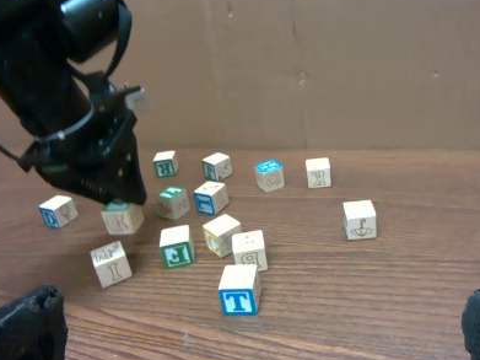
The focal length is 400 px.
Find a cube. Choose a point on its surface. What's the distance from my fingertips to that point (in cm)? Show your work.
Where the fingertips would meet: pixel (273, 308), depth ≈ 9.5 cm
Cube: pixel (237, 288), depth ≈ 33.1 cm
Ahead = object depth - fingertip depth = 33.1 - 9.5 = 23.6 cm
Right of the fingertips ≈ -3.0 cm
Down from the fingertips ≈ 7.0 cm
Distance = sqrt(ahead^2 + right^2 + down^2) = sqrt(23.6^2 + (-3.0)^2 + 7.0^2) = 24.8 cm
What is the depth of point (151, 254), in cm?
43.5
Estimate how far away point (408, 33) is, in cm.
52.8
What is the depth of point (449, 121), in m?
0.561
